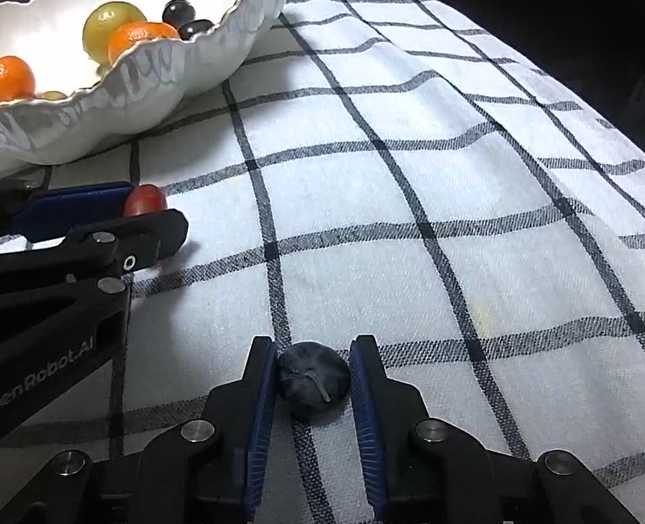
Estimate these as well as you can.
What's the distance to the surface at x=70, y=360 from the camera position?
A. 7.9 centimetres
B. 4.9 centimetres

A

Distance from camera: which is greater, the surface at x=269, y=254 or the dark grape at x=312, y=379?
A. the dark grape at x=312, y=379
B. the surface at x=269, y=254

B

How far is the surface at x=106, y=103 from me, looking through this camera?
A. 4.4 centimetres
B. 15.8 centimetres
C. 8.4 centimetres

B

The surface at x=233, y=438 is how far from the camera?
A. 7.8 centimetres
B. 27.5 centimetres
C. 4.2 centimetres
D. 14.7 centimetres

A

What's the camera's distance to the surface at x=254, y=8?
A. 8.5 centimetres
B. 18.1 centimetres
C. 4.0 centimetres
D. 38.4 centimetres

B

Can you tell me which is farther away, the surface at x=571, y=36 or the surface at x=502, y=177?
A. the surface at x=502, y=177
B. the surface at x=571, y=36

B

how far apart the dark grape at x=312, y=379 and the surface at x=106, y=103
A. 13.8 centimetres
B. 3.0 centimetres
C. 6.4 centimetres

A

